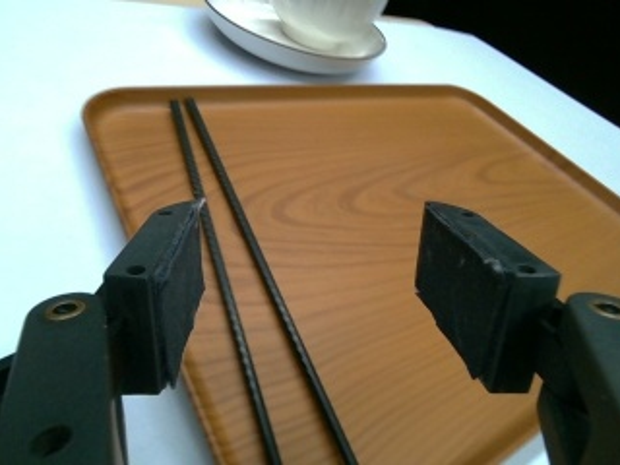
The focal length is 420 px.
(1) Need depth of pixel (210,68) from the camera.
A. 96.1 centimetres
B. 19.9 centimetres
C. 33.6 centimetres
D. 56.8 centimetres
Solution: C. 33.6 centimetres
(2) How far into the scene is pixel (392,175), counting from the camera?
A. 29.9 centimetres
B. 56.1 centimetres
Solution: A. 29.9 centimetres
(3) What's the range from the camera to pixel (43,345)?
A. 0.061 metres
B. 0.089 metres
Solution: A. 0.061 metres
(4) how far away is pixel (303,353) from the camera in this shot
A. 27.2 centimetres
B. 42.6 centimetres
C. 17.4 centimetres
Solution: C. 17.4 centimetres
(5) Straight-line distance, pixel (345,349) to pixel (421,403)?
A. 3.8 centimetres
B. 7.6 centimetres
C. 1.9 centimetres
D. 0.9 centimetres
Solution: A. 3.8 centimetres
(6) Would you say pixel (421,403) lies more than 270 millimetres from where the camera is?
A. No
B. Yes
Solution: A. No
